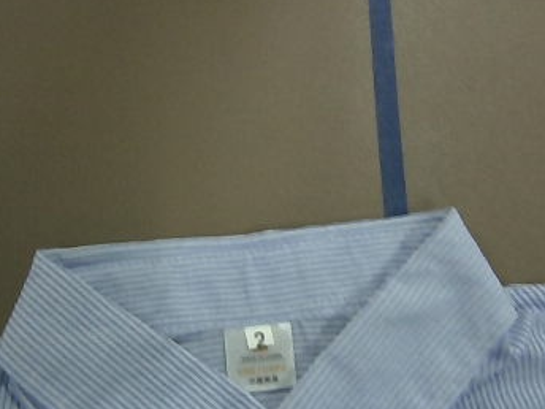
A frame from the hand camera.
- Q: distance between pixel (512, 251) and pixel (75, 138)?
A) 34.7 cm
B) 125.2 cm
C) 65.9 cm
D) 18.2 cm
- D
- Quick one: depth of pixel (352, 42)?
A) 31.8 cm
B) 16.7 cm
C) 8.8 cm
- A
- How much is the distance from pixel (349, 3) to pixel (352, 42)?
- 1.9 cm.
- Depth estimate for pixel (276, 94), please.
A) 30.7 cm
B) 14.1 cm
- A
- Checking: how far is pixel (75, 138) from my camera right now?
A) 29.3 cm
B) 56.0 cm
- A
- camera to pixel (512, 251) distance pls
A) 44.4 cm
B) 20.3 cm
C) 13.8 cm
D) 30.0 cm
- D
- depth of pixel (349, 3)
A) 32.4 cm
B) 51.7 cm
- A
